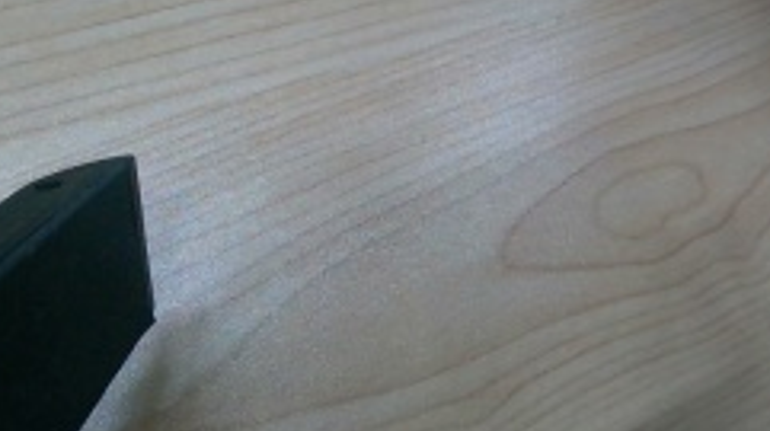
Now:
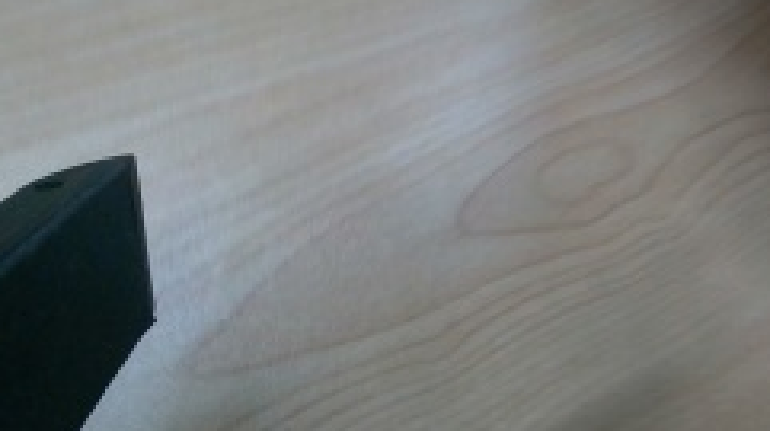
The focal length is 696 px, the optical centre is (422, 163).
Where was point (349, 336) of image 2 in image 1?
[367, 390]
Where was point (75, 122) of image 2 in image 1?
[61, 120]
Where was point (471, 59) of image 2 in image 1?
[521, 61]
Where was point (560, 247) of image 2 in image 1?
[622, 289]
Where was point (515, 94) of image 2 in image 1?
[572, 104]
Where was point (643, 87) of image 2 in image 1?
[721, 101]
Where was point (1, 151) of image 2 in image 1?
out of view
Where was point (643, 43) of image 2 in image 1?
[721, 49]
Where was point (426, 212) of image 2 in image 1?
[464, 240]
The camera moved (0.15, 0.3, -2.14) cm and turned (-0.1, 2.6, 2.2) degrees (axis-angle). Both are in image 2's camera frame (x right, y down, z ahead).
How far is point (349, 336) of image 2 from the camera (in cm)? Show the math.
Same point in image 1: (367, 390)
Lens distortion: small
Without the rotation = (367, 390) rotated by (0.1, -2.6, -2.2) degrees = (344, 392)
Shift in y = 392 − 336 = 56 px
Pixels from centre = 392 − 163 = 229 px
Depth = (focal length × move down − pixels from centre × move ahead) / shift = (696 × 0.3 − 229 × (-2.14)) / 56 = (208.8 − (-490.06)) / 56 = 698.86 / 56 = 12.5 cm
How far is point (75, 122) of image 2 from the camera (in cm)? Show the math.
Same point in image 1: (61, 120)
Lens distortion: small
Without the rotation = (61, 120) rotated by (0.1, -2.6, -2.2) degrees = (18, 133)
Shift in x = 18 − 75 = -57 px
Pixels from centre = 18 − 422 = -404 px
Depth = (focal length × move right − pixels from centre × move ahead) / shift = (696 × 0.15 − (-404) × (-2.14)) / (-57) = (104.4 − 864.56) / (-57) = -760.16 / (-57) = 13.3 cm
